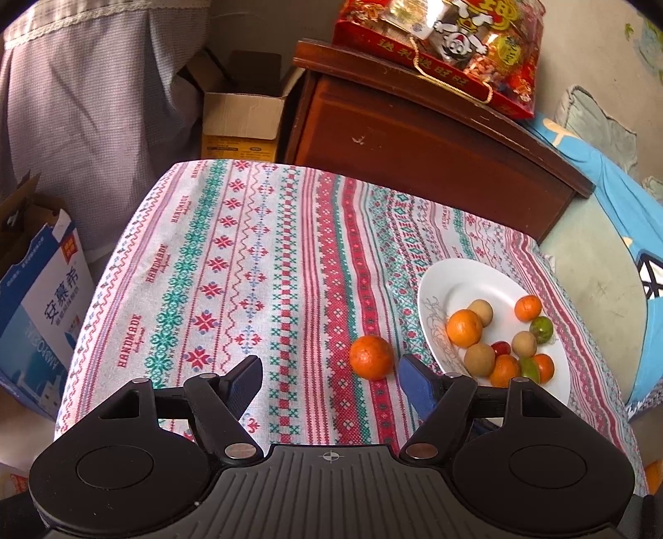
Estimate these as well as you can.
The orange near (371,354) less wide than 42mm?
Yes
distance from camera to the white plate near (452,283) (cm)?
Depth: 30.2cm.
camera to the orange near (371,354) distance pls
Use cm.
Approximately 19.8cm.
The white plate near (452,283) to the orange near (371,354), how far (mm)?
Approximately 150mm.
